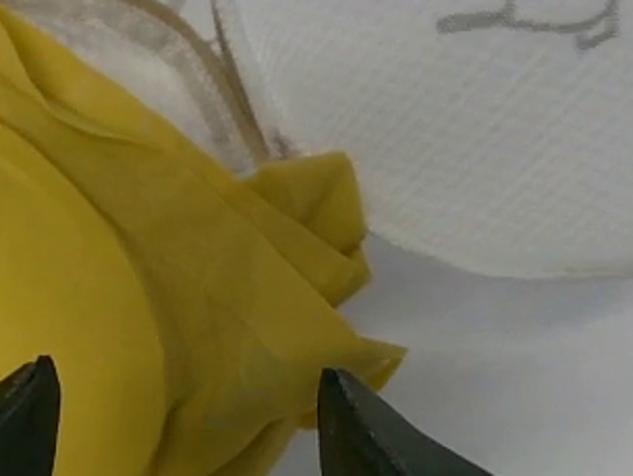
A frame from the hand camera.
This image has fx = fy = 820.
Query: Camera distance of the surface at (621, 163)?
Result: 187 millimetres
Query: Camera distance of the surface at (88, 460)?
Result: 187 millimetres
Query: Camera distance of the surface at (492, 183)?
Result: 194 millimetres
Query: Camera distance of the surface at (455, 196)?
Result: 197 millimetres
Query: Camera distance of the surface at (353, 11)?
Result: 192 millimetres
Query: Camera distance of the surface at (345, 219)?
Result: 200 millimetres
